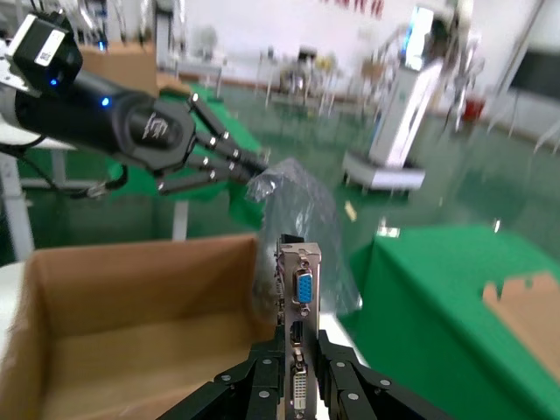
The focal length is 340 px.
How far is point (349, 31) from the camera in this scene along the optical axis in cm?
510.6

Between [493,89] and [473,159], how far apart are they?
7.801 ft

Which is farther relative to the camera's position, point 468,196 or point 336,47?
point 336,47

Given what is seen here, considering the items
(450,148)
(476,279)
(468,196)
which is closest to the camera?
(476,279)

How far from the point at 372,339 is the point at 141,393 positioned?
2.354 ft

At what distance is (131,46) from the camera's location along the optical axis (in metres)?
1.385

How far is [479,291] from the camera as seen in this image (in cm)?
87.8

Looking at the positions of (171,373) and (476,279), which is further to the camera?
(476,279)

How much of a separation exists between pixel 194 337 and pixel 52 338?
20.4 centimetres

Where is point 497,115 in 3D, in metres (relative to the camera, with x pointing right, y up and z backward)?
(3.851, 1.736, -6.062)

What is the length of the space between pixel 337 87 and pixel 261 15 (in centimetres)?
156.1

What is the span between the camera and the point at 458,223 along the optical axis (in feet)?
9.490

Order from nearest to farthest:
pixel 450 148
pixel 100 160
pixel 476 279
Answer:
pixel 476 279 → pixel 100 160 → pixel 450 148

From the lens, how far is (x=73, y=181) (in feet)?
6.978

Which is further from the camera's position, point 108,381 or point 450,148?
point 450,148

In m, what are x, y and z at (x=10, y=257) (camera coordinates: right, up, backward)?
(-1.222, -0.205, -1.523)

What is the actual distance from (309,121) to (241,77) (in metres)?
1.219

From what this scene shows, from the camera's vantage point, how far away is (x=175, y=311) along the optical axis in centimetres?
56.6

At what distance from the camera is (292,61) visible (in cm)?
508.1

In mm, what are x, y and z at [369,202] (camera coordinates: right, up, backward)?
(748, 82, -2924)

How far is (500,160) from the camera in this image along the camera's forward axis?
16.037 ft

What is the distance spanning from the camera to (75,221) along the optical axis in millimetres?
1849

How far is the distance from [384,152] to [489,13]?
14.691 feet
